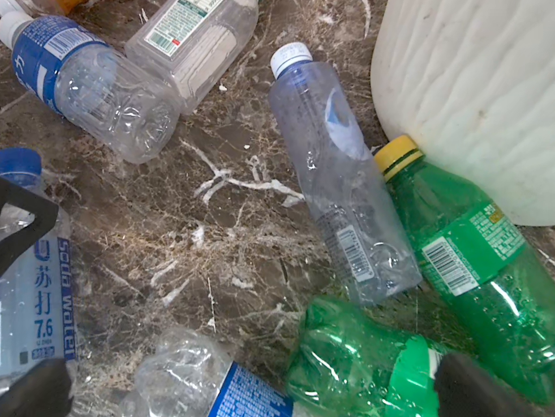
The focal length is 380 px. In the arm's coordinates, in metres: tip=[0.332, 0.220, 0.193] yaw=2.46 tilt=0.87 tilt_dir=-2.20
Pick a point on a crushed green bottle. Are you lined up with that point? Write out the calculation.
Crushed green bottle: at (362, 370)
Spot straight below the gripper: (265, 349)
Gap right in the image ≈ 0.054 m
Gap up in the image ≈ -0.008 m
Image right, in the arm's axes = (cos(yaw), sin(yaw)) = (cos(2.46), sin(2.46)) = (-0.777, 0.630)
Image up, in the arm's axes = (-sin(yaw), cos(yaw)) = (-0.630, -0.777)
Move = gap right × image right + gap up × image up = 0.054 × (-0.777, 0.630) + (-0.008) × (-0.630, -0.777) = (-0.037, 0.040) m
New position = tip + move = (0.332, 0.220) + (-0.037, 0.040) = (0.295, 0.260) m
Distance to move = √((-0.037)² + 0.040²) = 0.054 m
Lined up (within 0.02 m)? 0.054 ≥ 0.02, so no
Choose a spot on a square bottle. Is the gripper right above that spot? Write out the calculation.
Square bottle: at (198, 28)
Spot straight below the gripper: (265, 349)
Gap right in the image ≈ -0.044 m
Gap up in the image ≈ 0.204 m
Image right, in the arm's axes = (cos(yaw), sin(yaw)) = (cos(2.46), sin(2.46)) = (-0.777, 0.630)
Image up, in the arm's axes = (-sin(yaw), cos(yaw)) = (-0.630, -0.777)
Move = gap right × image right + gap up × image up = -0.044 × (-0.777, 0.630) + 0.204 × (-0.630, -0.777) = (-0.094, -0.186) m
New position = tip + move = (0.332, 0.220) + (-0.094, -0.186) = (0.238, 0.034) m
Distance to move = √((-0.094)² + (-0.186)²) = 0.208 m
Lined up (within 0.02 m)? 0.208 ≥ 0.02, so no
